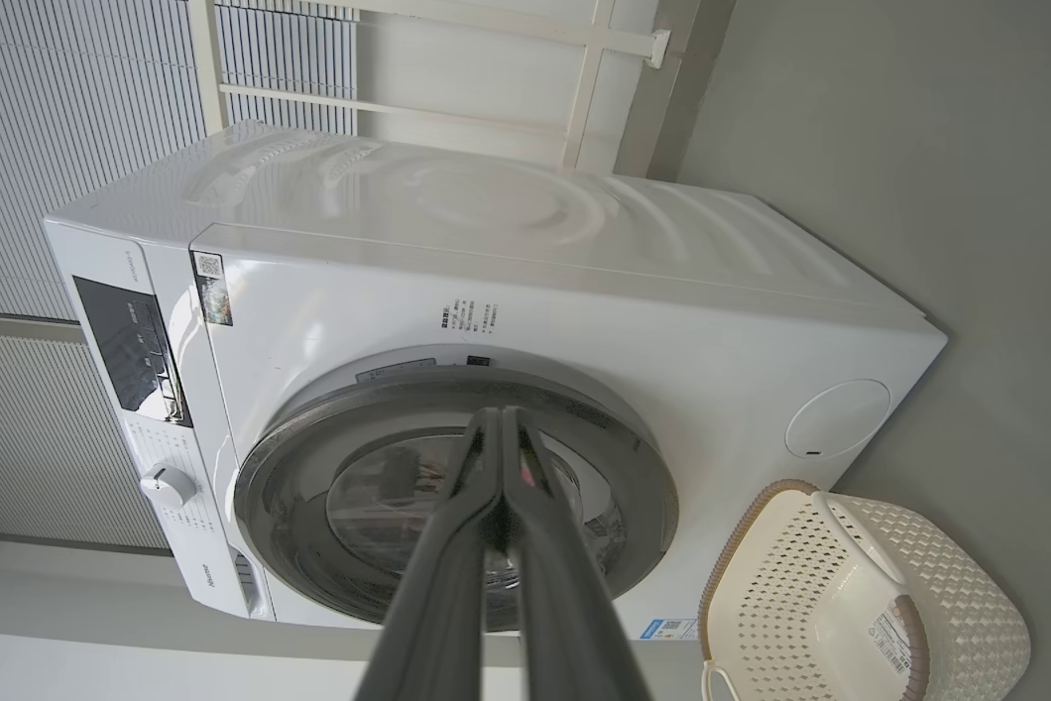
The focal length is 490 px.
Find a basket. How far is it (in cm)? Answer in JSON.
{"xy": [828, 628], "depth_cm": 54.5}
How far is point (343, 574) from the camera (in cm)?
60.2
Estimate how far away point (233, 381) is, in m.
0.437
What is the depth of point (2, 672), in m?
1.150
